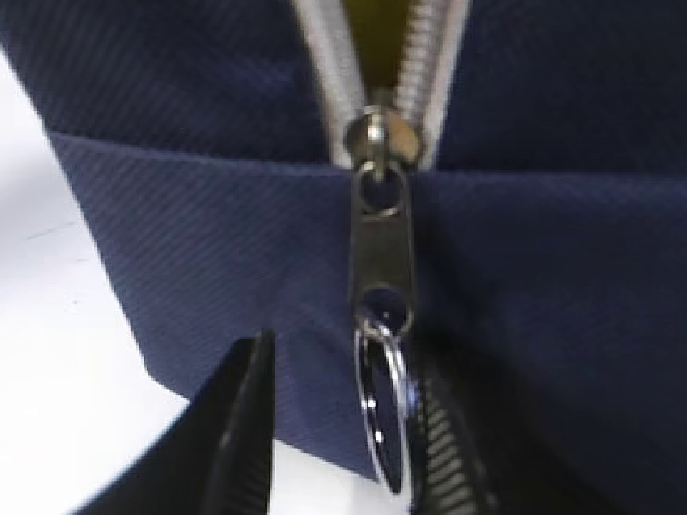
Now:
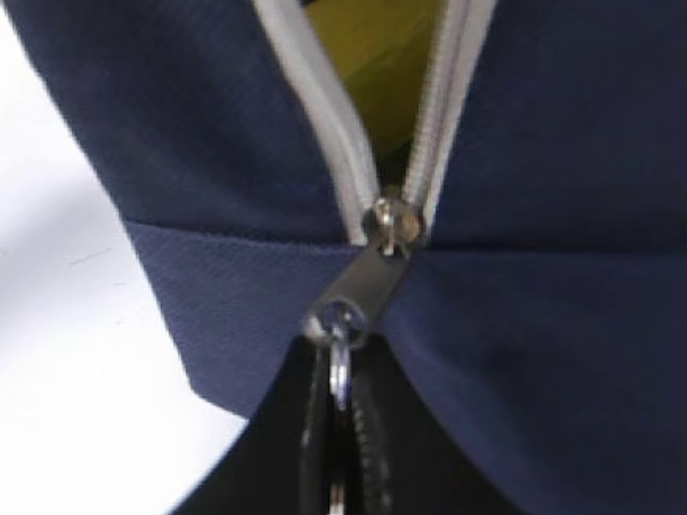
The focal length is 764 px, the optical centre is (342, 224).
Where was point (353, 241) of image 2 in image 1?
[335, 160]
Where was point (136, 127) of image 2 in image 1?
out of view
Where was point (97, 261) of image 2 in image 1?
[57, 240]
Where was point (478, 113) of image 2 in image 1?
out of view
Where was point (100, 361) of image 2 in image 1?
[51, 349]
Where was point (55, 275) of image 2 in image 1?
[9, 254]
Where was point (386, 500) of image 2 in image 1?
on the gripper
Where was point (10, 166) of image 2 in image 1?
out of view
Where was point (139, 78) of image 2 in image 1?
out of view
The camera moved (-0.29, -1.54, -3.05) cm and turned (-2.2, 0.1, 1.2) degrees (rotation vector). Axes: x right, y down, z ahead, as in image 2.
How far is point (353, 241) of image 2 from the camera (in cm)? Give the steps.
Same point in image 1: (335, 160)
Lens distortion: small
Corrected for the turn = (335, 160) rotated by (2.2, -0.1, -1.2) degrees = (332, 131)
Disparity in y = 131 - 241 = -110 px
Pixels from centre = 131 - 224 = -93 px
Depth = (focal length * move down - pixels from centre * move ahead) / disparity = (764 * (-1.54) - (-93) * (-3.05)) / (-110) = (-1176.56 - 283.65) / (-110) = -1460.21 / (-110) = 13.3 cm
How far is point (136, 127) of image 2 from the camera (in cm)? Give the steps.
Same point in image 1: out of view, so can't triangulate
Depth by eye: about 11.8 cm
